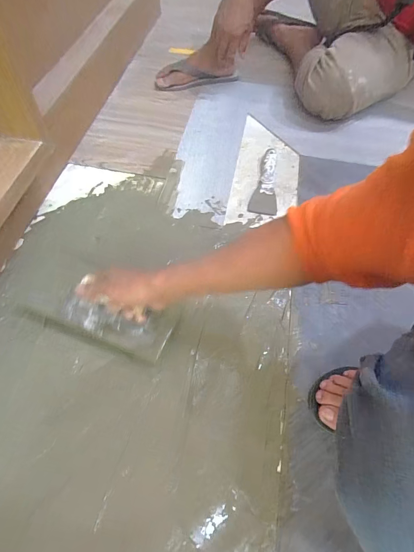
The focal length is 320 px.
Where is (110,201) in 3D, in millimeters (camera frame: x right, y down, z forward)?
(-216, -168, 709)

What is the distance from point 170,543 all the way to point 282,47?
1.38 m

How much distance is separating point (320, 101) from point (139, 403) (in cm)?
82.5

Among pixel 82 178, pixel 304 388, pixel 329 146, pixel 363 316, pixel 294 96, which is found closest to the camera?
pixel 304 388

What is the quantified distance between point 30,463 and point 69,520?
0.304ft

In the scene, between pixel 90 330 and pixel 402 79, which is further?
pixel 402 79

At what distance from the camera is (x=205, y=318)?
0.56 meters

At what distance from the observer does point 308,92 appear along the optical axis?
2.610ft

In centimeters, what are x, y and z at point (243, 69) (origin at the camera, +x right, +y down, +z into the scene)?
(11.3, -63.5, 97.2)

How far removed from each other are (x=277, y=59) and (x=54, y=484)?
1281 mm

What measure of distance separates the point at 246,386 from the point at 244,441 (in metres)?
0.08

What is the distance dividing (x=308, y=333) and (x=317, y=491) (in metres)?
0.23

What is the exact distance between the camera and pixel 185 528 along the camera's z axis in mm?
409

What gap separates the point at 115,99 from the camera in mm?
939

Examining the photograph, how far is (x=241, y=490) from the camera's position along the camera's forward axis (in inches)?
16.87

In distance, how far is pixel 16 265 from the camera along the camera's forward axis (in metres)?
0.61

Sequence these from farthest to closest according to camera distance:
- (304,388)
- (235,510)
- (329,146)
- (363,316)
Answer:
(329,146)
(363,316)
(304,388)
(235,510)

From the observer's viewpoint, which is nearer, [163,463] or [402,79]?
[163,463]

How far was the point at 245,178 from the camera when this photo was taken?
2.483ft

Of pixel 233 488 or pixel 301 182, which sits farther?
pixel 301 182

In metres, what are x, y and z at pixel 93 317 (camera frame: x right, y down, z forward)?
(-0.186, 0.069, 0.518)

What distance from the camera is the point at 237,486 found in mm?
431

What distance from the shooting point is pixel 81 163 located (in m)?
0.76
